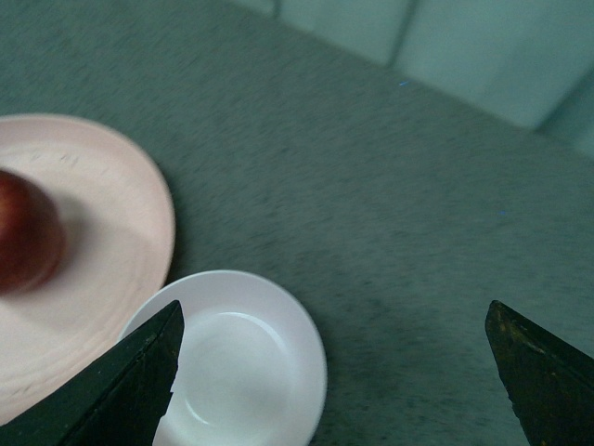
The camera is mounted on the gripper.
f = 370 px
Would a sideways shift to the camera's right take the gripper toward or away from the apple?

away from

Should someone push the apple leftward, as the camera sees it, to bring it within the gripper's reach?

no

